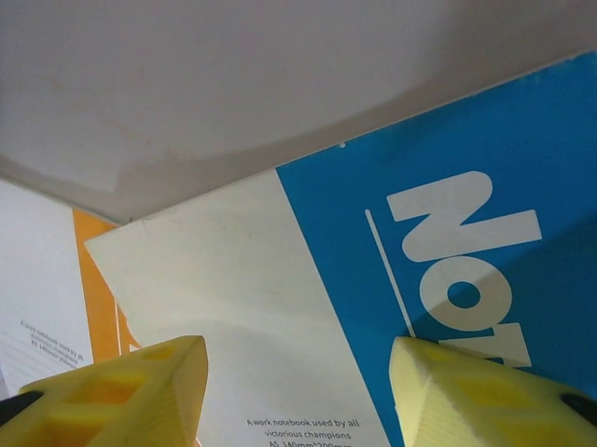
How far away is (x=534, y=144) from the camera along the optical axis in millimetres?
64

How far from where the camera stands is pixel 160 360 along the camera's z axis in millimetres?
77

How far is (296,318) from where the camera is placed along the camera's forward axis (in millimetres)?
102

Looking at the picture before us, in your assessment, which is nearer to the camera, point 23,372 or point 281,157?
point 281,157

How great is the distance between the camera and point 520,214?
69 mm

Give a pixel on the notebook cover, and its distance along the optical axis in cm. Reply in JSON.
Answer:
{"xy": [448, 233], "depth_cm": 7.6}

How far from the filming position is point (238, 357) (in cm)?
11.8

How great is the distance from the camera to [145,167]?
105 mm

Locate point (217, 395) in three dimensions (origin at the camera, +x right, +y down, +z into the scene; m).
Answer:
(-0.028, 0.061, 0.130)

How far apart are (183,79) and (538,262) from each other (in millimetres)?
89

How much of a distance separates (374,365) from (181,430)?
49mm

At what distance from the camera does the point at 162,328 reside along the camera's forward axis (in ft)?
0.42

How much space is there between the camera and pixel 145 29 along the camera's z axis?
3.50 inches

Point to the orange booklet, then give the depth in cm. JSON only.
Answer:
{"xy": [47, 307], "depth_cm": 15.8}

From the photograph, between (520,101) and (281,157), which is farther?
(281,157)

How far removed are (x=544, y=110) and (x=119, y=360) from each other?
0.308 feet

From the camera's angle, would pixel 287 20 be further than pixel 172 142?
No

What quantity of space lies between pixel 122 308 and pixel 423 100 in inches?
4.82

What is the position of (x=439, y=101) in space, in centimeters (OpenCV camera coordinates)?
(2.7, -2.3, 6.9)
